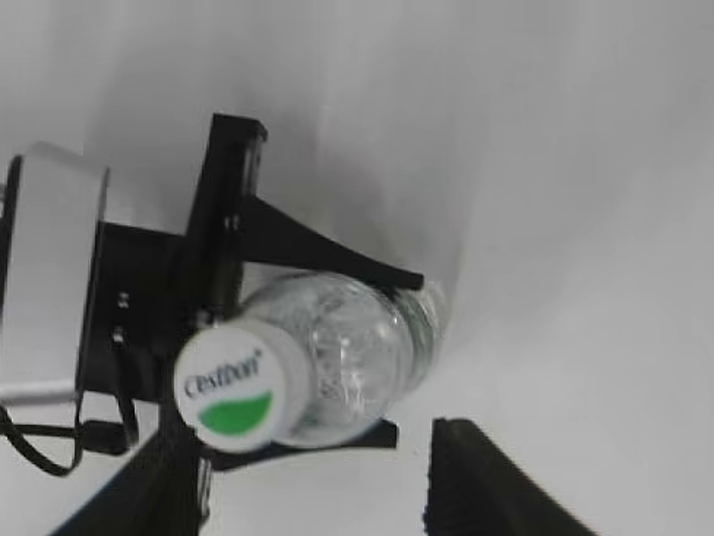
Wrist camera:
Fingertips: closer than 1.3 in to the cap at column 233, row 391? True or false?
false
